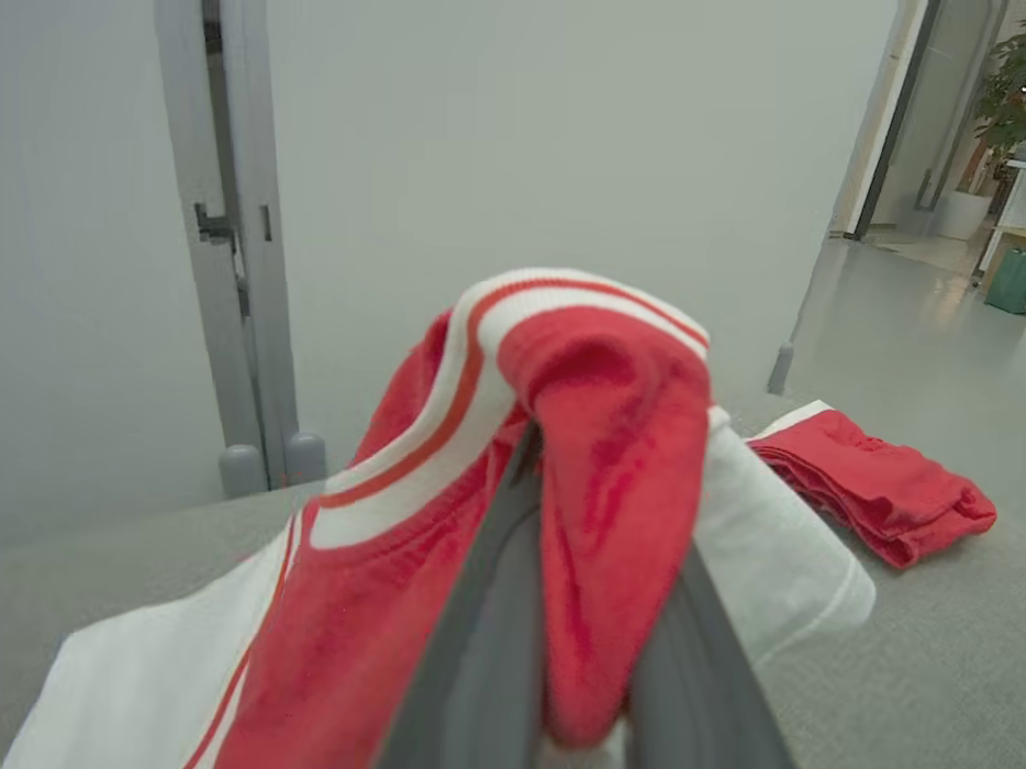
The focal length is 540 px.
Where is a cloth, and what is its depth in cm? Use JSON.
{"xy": [910, 506], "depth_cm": 35.5}
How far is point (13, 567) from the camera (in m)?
0.272
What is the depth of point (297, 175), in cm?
51.8
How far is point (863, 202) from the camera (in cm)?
387.9
